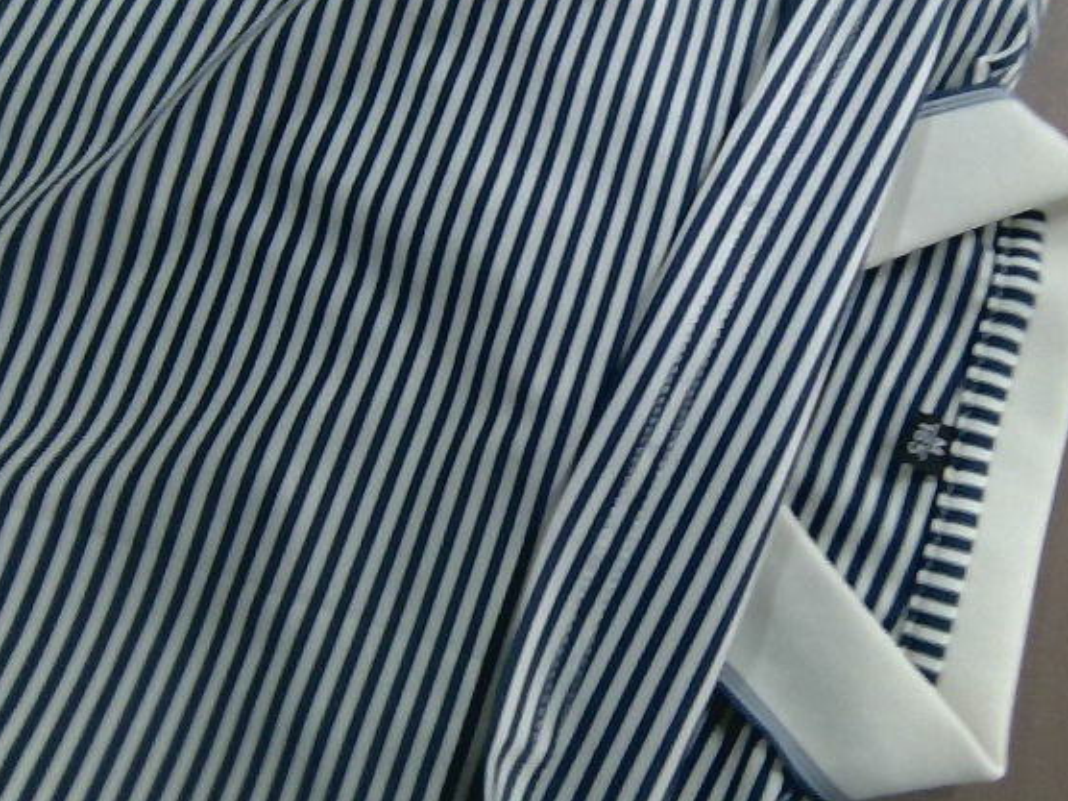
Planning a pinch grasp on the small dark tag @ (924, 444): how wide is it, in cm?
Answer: Maybe 1.3 cm.
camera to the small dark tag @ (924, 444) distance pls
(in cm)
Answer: The depth is 22.4 cm.
